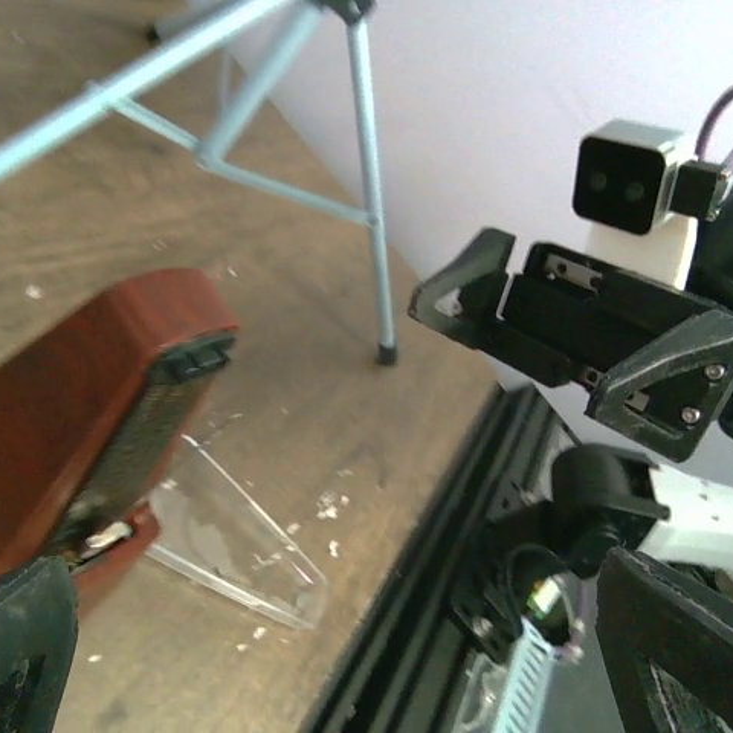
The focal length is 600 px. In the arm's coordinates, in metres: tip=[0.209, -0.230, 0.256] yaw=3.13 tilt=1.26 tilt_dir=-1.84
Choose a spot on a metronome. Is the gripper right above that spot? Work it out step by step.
Metronome: at (38, 461)
Going straight down, the gripper lands: below the picture
Gap right in the picture ≈ -0.034 m
Gap up in the picture ≈ 0.070 m
Picture right, in the arm's axes = (cos(yaw), sin(yaw)) = (cos(3.13), sin(3.13)) = (-1.000, 0.012)
Picture up, in the arm's axes = (-sin(yaw), cos(yaw)) = (-0.012, -1.000)
Move = gap right × picture right + gap up × picture up = -0.034 × (-1.000, 0.012) + 0.070 × (-0.012, -1.000) = (0.033, -0.070) m
Goal = tip + move = (0.209, -0.230) + (0.033, -0.070) = (0.242, -0.300) m
Length of the move = √(0.033² + (-0.070)²) = 0.077 m
Lined up (within 0.02 m)? 0.077 ≥ 0.02, so no
